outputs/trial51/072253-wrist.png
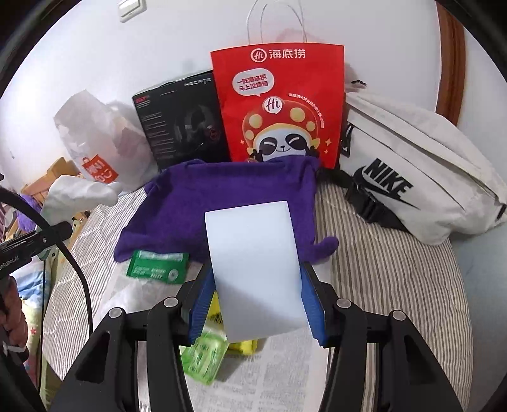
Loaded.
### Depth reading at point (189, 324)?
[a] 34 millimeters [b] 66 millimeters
[b]

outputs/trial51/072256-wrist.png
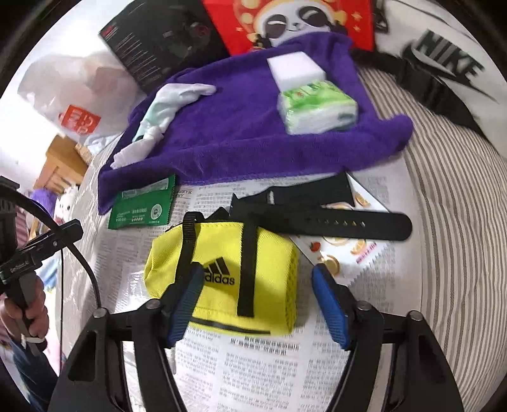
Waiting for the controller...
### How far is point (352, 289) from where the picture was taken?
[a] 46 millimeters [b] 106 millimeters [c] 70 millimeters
[b]

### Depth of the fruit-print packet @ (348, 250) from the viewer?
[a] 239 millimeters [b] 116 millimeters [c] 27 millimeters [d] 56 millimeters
[b]

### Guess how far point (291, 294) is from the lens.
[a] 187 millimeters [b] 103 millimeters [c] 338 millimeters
[b]

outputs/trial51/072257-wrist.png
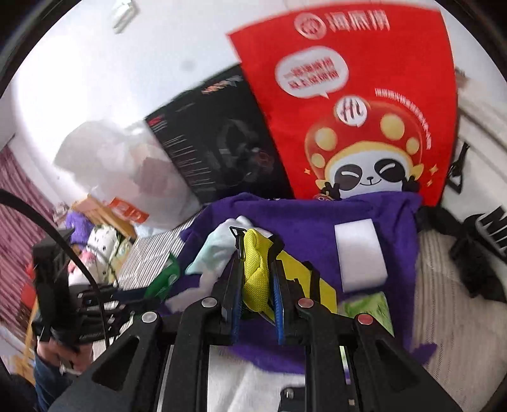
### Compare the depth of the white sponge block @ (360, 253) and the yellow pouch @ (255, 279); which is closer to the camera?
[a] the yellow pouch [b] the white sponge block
[a]

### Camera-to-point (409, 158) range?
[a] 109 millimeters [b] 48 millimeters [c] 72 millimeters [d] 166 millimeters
[d]

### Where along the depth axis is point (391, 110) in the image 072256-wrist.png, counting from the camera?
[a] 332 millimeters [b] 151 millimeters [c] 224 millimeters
[b]

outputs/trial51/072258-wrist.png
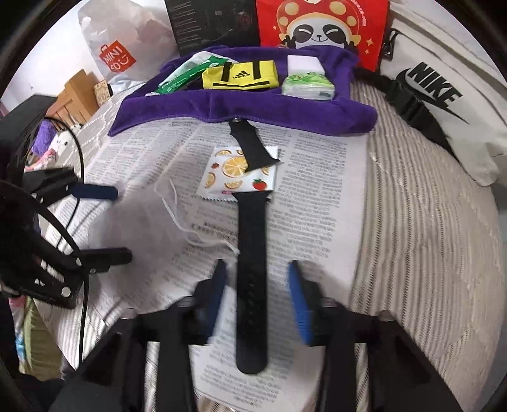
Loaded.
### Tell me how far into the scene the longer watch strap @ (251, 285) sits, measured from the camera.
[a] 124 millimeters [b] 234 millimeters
[a]

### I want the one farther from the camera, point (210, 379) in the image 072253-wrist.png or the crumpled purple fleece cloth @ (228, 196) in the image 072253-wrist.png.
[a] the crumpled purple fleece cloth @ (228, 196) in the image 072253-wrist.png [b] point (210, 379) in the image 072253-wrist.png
[a]

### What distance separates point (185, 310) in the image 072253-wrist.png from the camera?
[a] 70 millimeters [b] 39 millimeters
[a]

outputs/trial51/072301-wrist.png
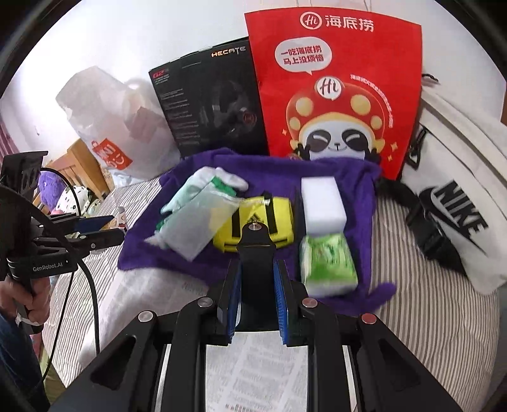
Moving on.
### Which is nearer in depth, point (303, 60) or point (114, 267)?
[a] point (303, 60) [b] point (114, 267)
[a]

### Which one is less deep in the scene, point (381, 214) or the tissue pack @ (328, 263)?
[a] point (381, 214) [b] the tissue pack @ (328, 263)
[b]

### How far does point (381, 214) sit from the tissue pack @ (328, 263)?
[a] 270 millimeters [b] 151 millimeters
[b]

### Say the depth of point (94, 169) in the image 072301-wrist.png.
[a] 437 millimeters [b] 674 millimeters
[b]

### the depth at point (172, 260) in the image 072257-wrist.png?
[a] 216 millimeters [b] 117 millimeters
[a]

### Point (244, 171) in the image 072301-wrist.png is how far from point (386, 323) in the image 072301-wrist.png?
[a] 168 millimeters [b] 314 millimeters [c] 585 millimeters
[b]

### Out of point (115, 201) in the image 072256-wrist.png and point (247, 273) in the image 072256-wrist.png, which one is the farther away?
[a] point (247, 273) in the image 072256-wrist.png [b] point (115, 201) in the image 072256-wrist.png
[b]

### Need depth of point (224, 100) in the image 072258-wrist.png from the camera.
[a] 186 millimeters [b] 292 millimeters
[a]

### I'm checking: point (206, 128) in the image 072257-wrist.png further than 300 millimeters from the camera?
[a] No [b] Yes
[a]

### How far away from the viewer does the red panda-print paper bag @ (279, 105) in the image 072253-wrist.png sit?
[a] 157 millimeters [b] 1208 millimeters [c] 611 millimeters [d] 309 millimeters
[d]

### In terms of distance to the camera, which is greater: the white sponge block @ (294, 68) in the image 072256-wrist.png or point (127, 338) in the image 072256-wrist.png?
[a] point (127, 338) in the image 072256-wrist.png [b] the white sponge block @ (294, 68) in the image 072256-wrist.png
[b]

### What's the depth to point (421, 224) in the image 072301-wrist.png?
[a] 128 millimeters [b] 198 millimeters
[b]

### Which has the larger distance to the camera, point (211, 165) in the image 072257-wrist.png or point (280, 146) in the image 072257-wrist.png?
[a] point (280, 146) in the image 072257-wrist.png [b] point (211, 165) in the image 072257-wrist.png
[b]

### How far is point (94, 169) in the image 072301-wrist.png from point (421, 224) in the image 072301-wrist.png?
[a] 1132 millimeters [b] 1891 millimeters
[a]

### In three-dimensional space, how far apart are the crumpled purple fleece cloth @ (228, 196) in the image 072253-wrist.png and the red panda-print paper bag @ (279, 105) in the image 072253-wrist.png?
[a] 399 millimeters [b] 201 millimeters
[b]

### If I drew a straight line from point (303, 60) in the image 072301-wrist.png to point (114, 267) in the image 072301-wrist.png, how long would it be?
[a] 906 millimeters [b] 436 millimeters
[b]

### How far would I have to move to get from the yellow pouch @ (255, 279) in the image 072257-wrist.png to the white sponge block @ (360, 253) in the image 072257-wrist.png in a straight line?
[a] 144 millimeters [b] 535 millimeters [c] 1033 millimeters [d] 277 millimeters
[a]

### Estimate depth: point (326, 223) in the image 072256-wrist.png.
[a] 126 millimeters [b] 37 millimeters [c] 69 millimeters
[a]

